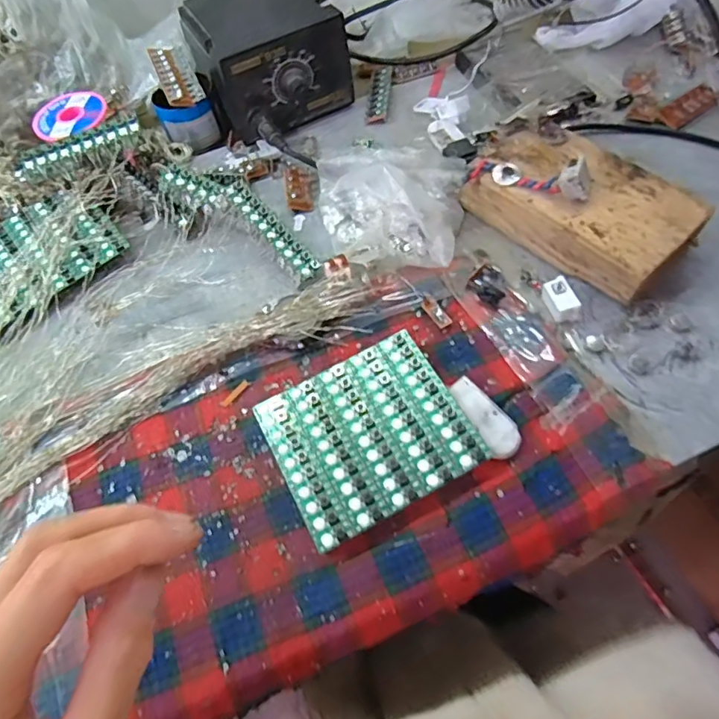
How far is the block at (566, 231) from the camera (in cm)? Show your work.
Endpoints: (479, 156), (674, 256)
True span ≈ 15.7 cm
Apparent span = √((674 − 479)² + (256 − 156)²) = 219 px
Focal length ≈ 520 px
Depth = focal length × true span / apparent span = 520 × 15.7 / 219 = 37.3 cm
